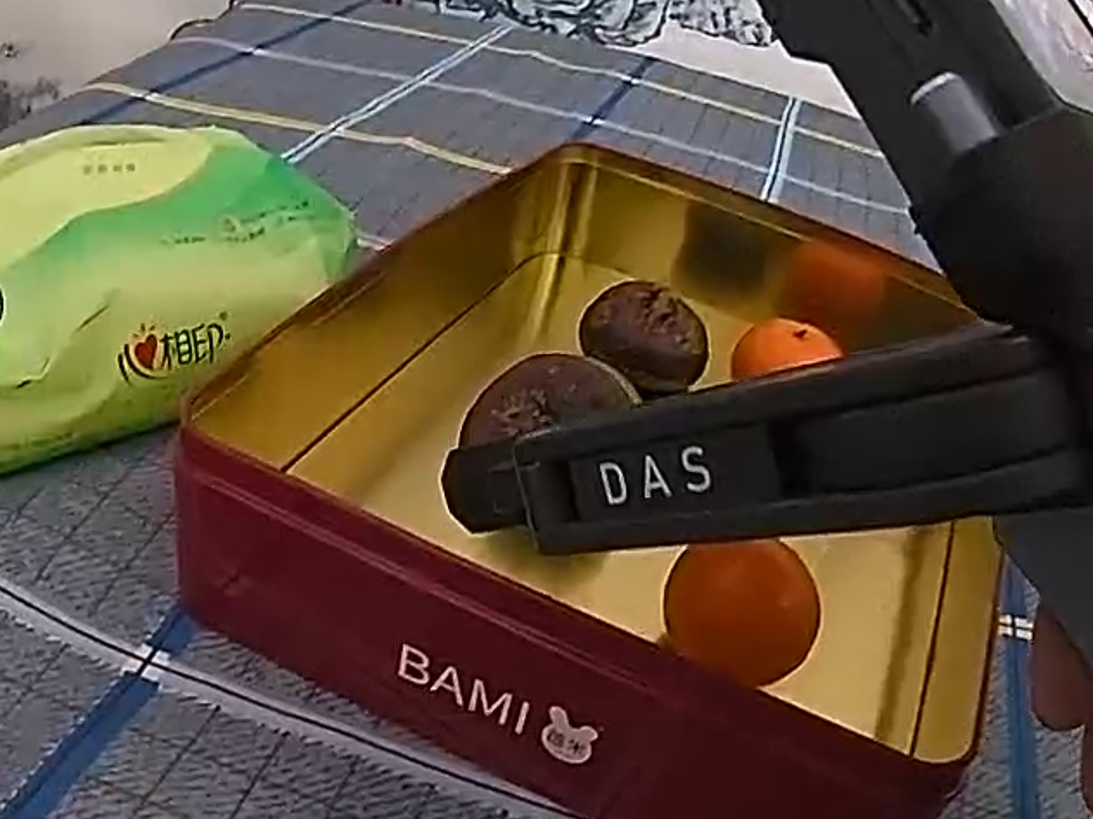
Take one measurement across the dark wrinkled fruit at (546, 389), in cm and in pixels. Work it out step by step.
Real size ≈ 3.5 cm
Edge pixels: (467, 413), (612, 371)
Size in pixels = √((612 - 467)² + (413 - 371)²) = 151 px
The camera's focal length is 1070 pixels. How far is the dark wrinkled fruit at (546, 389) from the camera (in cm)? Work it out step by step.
Distance from the camera = focal length · real size / size in pixels = 1070 · 3.5 / 151 = 24.8 cm
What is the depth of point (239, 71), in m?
0.541
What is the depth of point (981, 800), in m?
0.228
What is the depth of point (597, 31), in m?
0.772
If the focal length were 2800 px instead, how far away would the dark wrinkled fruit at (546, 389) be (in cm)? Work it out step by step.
Distance from the camera = focal length · real size / size in pixels = 2800 · 3.5 / 151 = 64.9 cm
